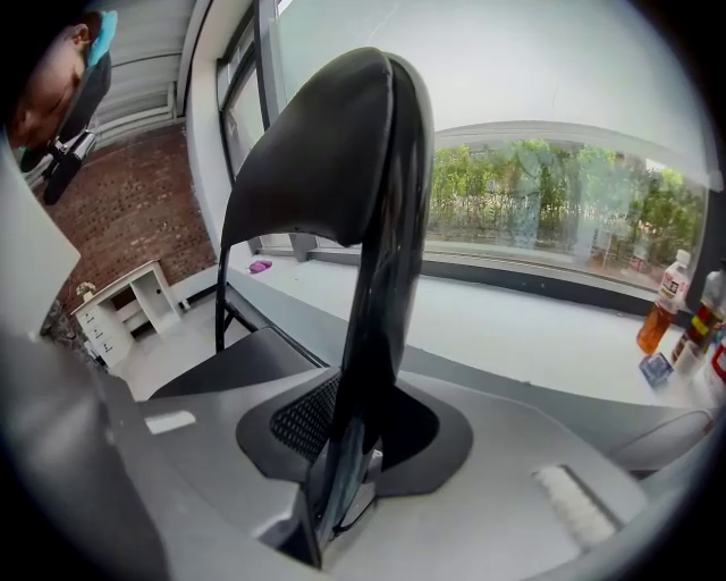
The seat @ (238, 364) lies at roughly 11.5 inches from the camera.
Looking at pixel (244, 335) and pixel (432, 211), what sits nearer the lens is pixel (432, 211).
Measured in 3D, the distance from the seat @ (238, 364) to pixel (244, 335) is 36.9 inches.
The photo places pixel (347, 276) at a depth of 25.1 inches.
In this image, the depth of pixel (313, 276) is roughly 27.4 inches.
The camera depth at pixel (503, 316) is 11.8 inches.
The camera is separated from pixel (473, 219) by 17.5 inches.
Pixel (199, 316) lies at roughly 58.2 inches from the camera.
